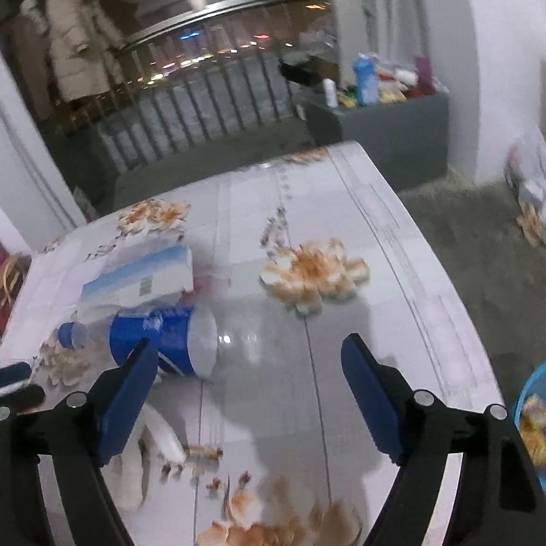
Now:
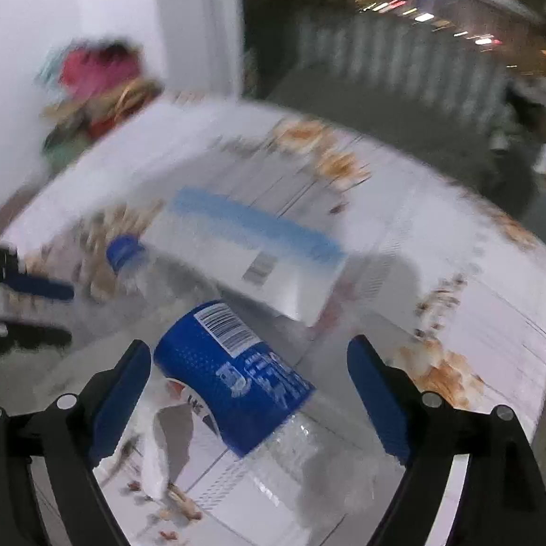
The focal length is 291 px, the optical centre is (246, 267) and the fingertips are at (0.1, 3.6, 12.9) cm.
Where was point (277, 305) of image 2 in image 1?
[164, 293]
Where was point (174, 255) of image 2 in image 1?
[98, 316]
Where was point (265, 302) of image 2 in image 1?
[157, 296]
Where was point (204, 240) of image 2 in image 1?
[109, 298]
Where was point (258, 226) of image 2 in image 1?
[134, 269]
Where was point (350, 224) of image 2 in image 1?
[193, 237]
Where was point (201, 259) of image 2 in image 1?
[113, 306]
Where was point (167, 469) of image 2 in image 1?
[176, 438]
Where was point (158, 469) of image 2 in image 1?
[172, 444]
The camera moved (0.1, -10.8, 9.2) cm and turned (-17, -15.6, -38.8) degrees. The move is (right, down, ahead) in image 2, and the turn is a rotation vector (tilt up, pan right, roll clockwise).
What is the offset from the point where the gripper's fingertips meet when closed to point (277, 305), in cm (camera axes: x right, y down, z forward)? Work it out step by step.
Same point in image 1: (164, 293)
Lens distortion: small
With the camera's turn undone = (164, 293) rotated by (17, 15.6, 38.8) degrees = (269, 181)
Shift in y = 181 - 305 = -124 px
Pixels from centre = 181 - 267 = -86 px
Depth = (focal length * move down - pixels from centre * move ahead) / shift = (291 * (-10.8) - (-86) * 9.2) / (-124) = (-3142.8 - (-791.2)) / (-124) = -2351.6 / (-124) = 19.0 cm
Right of the camera = (x - centre x) * depth / focal length = (277 - 246) * 19.0 / 291 = 2.0 cm
Down from the camera = (y - centre y) * depth / focal length = (305 - 267) * 19.0 / 291 = 2.5 cm
Offset = (right, down, depth) - fingertips = (2.0, 2.5, 19.0) - (0.1, 3.6, 12.9) = (1.9, -1.1, 6.1) cm
Between the fingers? no
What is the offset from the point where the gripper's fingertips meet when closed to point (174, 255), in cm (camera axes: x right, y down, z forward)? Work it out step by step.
Same point in image 1: (98, 316)
Lens distortion: large, but it mostly cancels out here
With the camera's turn undone = (98, 316) rotated by (17, 15.6, 38.8) degrees = (209, 161)
Shift in y = 161 - 255 = -94 px
Pixels from centre = 161 - 267 = -106 px
Depth = (focal length * move down - pixels from centre * move ahead) / shift = (291 * (-10.8) - (-106) * 9.2) / (-94) = (-3142.8 - (-975.2)) / (-94) = -2167.6 / (-94) = 23.1 cm
Right of the camera = (x - centre x) * depth / focal length = (174 - 246) * 23.1 / 291 = -5.7 cm
Down from the camera = (y - centre y) * depth / focal length = (255 - 267) * 23.1 / 291 = -1.0 cm
Offset = (right, down, depth) - fingertips = (-5.7, -1.0, 23.1) - (0.1, 3.6, 12.9) = (-5.8, -4.6, 10.2) cm
Between the fingers? no
